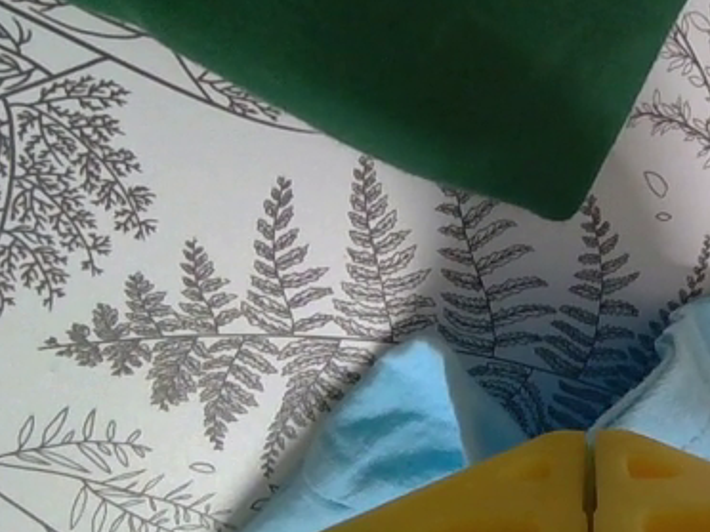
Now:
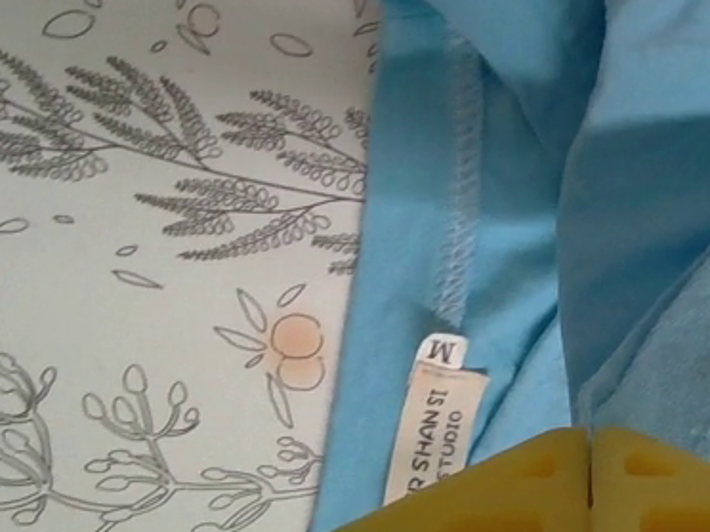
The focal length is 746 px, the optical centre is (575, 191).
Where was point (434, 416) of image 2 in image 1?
out of view
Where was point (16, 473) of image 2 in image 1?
out of view
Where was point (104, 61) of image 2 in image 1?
out of view
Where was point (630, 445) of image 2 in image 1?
on the gripper
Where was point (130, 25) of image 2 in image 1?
out of view
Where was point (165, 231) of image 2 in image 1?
out of view
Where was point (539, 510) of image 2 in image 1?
on the gripper
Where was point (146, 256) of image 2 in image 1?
out of view
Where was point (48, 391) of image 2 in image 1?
out of view
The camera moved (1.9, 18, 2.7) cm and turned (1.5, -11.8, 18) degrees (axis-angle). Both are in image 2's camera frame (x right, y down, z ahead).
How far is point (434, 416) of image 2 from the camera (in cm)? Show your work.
In image 1: out of view, so can't triangulate
Depth by eye ≈ 16.8 cm
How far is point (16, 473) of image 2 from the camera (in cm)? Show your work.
In image 1: out of view, so can't triangulate
Depth by eye ≈ 14.9 cm
